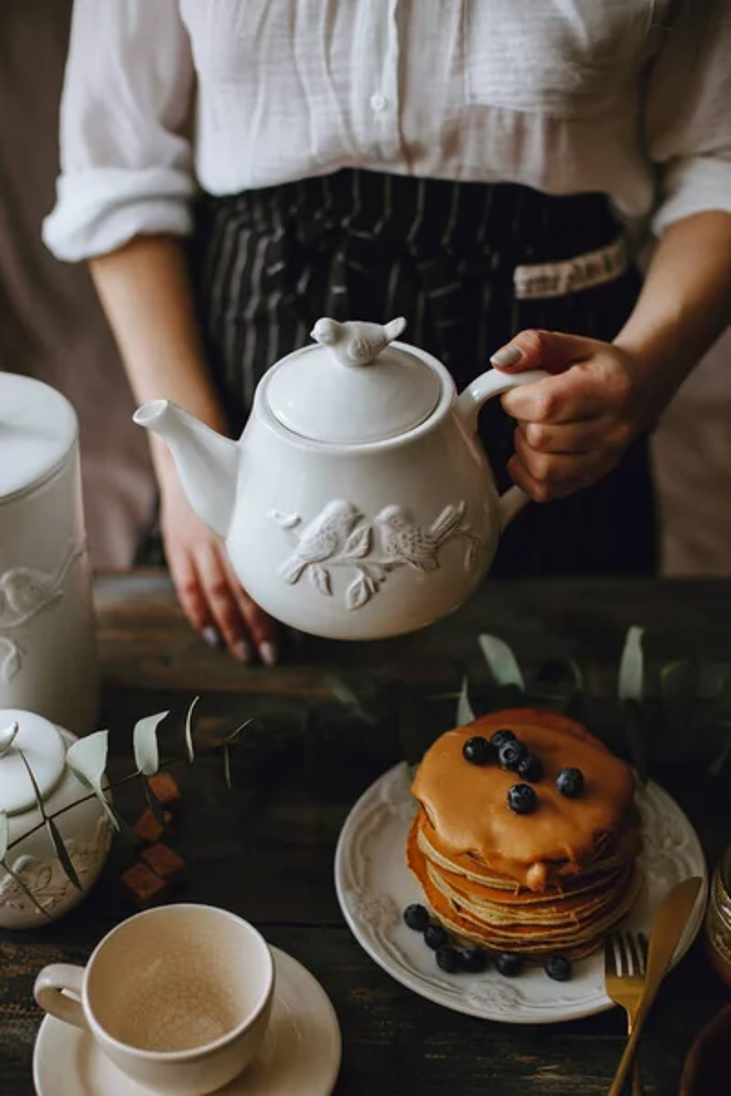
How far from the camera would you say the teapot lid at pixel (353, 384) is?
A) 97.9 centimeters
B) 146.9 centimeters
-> A
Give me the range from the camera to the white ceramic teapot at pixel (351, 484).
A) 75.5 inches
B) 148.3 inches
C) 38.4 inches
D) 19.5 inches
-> C
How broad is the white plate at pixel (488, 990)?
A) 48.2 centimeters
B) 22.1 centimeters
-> B
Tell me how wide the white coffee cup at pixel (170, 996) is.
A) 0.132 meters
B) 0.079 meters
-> A
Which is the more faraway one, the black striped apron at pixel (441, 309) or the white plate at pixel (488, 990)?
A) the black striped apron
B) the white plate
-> A
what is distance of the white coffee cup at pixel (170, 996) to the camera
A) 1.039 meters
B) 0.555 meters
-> A
